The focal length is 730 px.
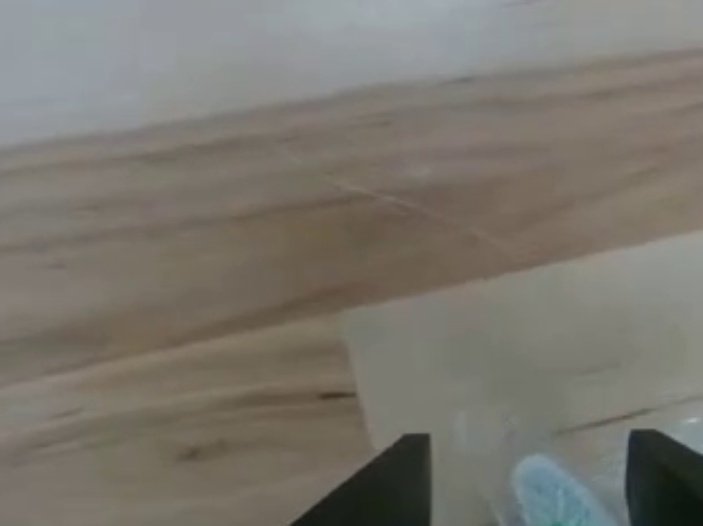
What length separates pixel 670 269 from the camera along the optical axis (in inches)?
4.70

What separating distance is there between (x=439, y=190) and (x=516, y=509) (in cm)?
5.8

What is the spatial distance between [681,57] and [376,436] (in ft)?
0.267

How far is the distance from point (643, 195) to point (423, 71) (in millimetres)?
42

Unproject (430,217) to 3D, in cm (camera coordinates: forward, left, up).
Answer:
(12.0, -1.3, 0.7)

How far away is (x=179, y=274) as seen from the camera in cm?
12.3

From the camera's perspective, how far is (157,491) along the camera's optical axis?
0.127m

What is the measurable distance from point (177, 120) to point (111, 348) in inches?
1.49

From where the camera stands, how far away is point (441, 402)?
123 mm

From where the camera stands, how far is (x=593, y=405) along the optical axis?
0.402 feet

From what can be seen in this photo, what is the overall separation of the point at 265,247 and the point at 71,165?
0.031 metres

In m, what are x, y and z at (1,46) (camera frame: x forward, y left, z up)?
(0.120, 0.051, 0.032)

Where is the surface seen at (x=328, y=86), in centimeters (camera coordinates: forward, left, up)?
(11.9, 0.3, 2.7)

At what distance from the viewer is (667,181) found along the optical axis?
0.118 m

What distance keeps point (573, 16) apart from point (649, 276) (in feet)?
0.146

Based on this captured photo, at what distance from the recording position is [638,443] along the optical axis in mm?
95

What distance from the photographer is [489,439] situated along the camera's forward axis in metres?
0.124

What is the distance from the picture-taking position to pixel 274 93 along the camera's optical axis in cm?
11.9
